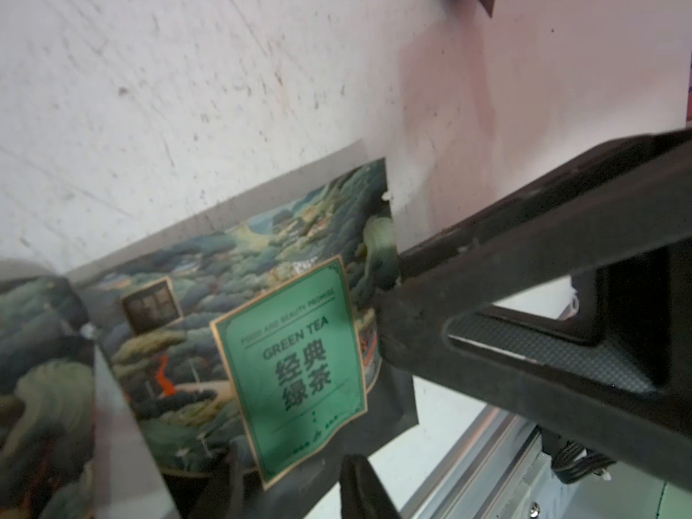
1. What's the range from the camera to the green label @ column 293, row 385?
100 millimeters
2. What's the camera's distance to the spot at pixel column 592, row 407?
83 millimeters
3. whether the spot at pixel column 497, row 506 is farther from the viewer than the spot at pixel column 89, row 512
yep
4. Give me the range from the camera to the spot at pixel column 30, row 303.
54 millimeters
